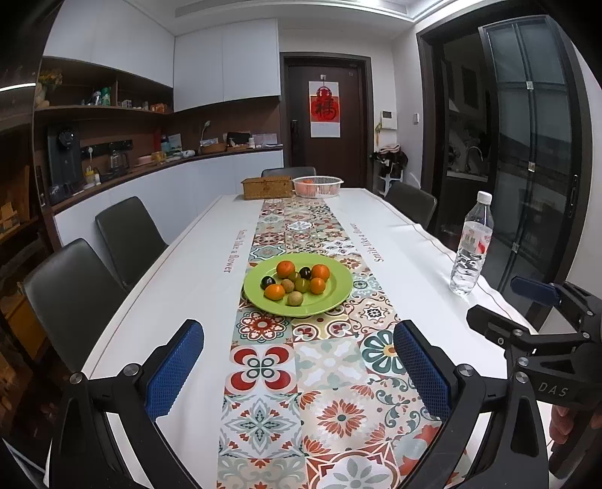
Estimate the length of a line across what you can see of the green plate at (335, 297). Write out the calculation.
Real size ≈ 22.0 cm
Edge pixels: (244, 279), (351, 291)
Apparent size = √((351 − 244)² + (291 − 279)²) = 108 px
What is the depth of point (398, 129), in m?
2.06
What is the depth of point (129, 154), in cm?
144.1
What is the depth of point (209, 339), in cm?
35.0
